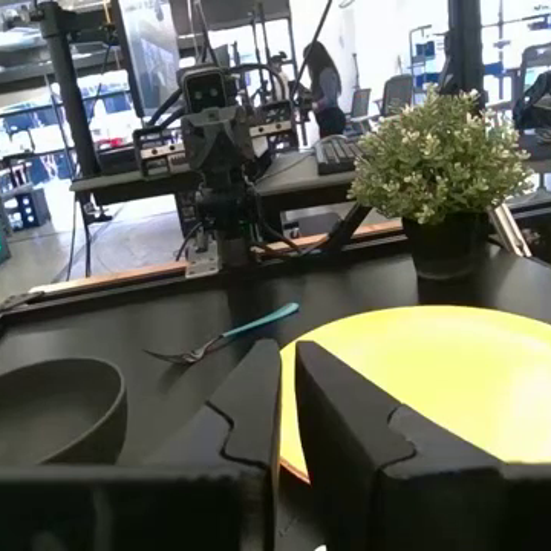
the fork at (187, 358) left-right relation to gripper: left
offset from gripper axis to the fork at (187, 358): 7.3 cm to the left, 20.6 cm down
